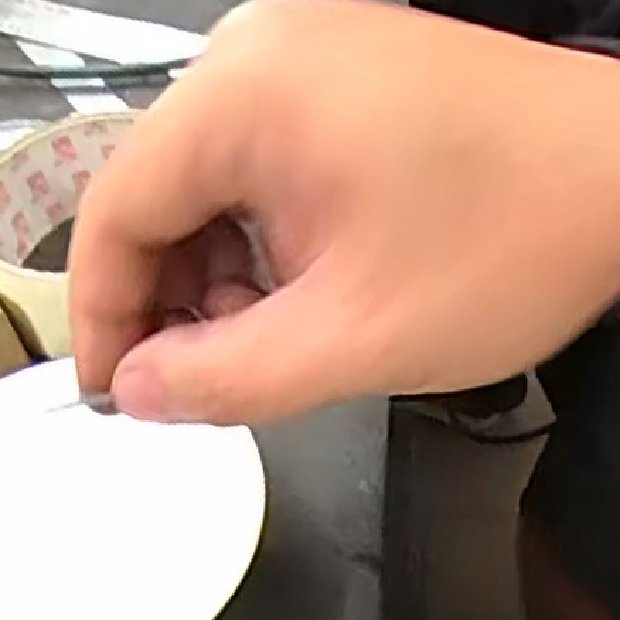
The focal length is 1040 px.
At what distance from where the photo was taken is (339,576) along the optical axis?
0.283m

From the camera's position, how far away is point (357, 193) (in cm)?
18.2

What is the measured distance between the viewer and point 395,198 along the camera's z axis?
0.180m

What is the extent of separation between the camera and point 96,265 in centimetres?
21.0

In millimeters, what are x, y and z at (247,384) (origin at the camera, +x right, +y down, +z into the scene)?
(-12, 14, 197)

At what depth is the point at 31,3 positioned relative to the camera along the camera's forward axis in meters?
0.506

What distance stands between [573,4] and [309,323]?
25.57 inches

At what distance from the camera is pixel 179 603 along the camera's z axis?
0.818 feet

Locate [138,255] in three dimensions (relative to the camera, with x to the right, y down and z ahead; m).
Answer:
(-0.034, -0.010, 0.210)

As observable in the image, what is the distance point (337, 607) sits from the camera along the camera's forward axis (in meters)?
0.278

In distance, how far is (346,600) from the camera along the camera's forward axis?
0.278 m

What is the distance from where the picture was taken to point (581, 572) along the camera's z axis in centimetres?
51.2

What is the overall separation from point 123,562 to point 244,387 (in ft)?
0.283

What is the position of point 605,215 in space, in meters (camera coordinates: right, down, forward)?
(0.051, -0.016, 0.181)

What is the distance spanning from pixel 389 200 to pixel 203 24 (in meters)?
0.335
